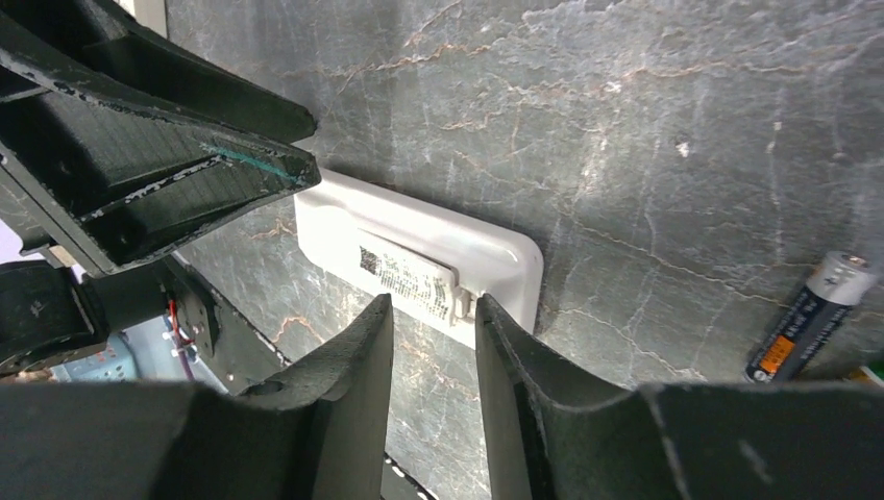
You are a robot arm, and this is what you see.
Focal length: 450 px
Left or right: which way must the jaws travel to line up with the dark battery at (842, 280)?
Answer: right
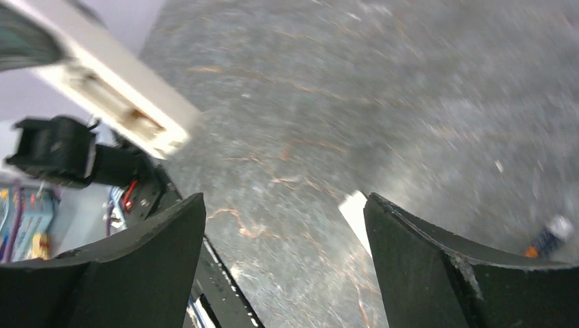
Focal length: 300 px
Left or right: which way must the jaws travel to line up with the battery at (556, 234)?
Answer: right
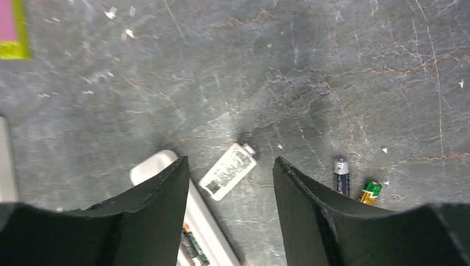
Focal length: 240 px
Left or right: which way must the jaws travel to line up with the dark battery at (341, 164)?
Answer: right
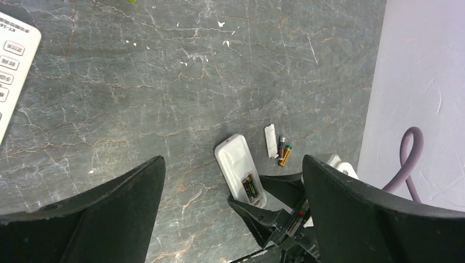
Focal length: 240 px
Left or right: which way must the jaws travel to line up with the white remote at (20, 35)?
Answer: left
